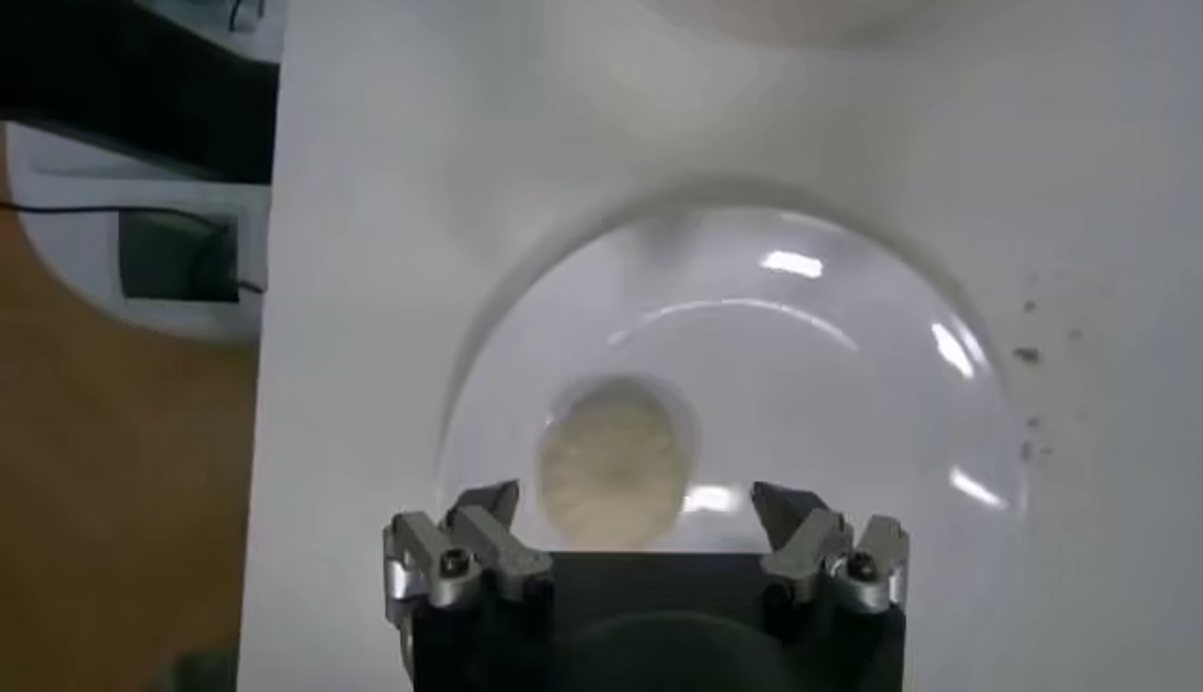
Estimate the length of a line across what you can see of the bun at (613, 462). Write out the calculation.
True size ~ 8.6 cm
Edge pixels: (538, 462), (692, 462)
Apparent size = 692 - 538 = 154 px
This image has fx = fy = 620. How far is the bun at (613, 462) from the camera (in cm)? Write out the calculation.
Depth = focal length * true size / apparent size = 620 * 8.6 / 154 = 34.6 cm
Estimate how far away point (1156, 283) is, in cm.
35.4
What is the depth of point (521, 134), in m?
0.35
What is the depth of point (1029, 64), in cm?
35.8
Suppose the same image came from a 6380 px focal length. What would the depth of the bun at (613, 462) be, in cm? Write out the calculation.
Depth = focal length * true size / apparent size = 6380 * 8.6 / 154 = 356.3 cm
